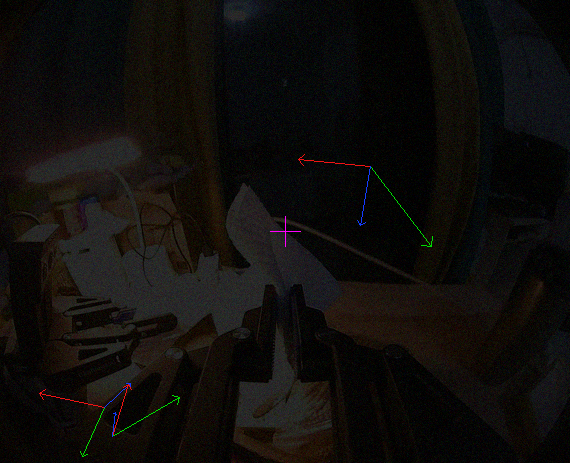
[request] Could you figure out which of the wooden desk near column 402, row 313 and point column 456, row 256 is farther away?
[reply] Point column 456, row 256
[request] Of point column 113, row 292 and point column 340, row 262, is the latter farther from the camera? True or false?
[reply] True
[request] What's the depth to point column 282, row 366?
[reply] Approx. 0.103 metres
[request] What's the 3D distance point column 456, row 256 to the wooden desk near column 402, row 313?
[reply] Approx. 0.649 metres
